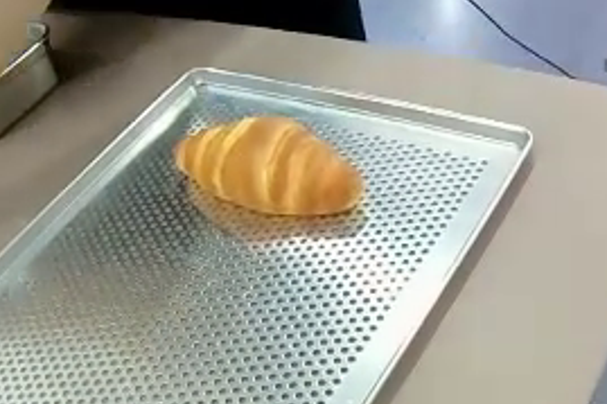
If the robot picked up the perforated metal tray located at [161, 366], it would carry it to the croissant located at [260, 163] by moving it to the right in the frame.
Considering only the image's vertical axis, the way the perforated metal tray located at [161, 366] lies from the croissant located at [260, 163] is down.
